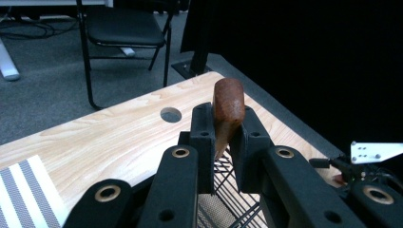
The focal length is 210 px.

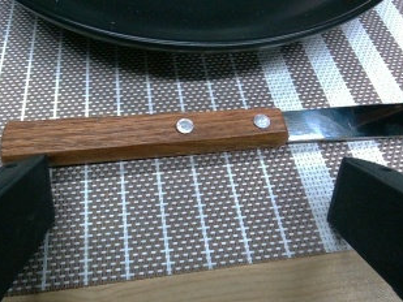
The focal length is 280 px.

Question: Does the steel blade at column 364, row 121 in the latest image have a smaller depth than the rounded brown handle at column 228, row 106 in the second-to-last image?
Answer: No.

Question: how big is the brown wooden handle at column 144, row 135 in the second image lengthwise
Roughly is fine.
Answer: 0.10 m.

